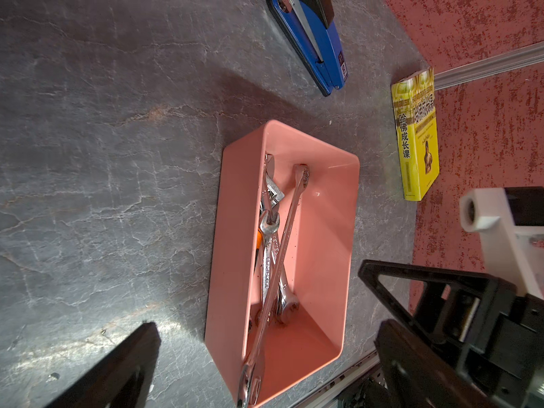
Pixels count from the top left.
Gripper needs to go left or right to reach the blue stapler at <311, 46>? right
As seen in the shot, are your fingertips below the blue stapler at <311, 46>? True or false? True
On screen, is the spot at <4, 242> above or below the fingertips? Above
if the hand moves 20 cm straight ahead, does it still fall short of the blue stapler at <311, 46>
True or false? True
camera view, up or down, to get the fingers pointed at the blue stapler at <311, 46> up
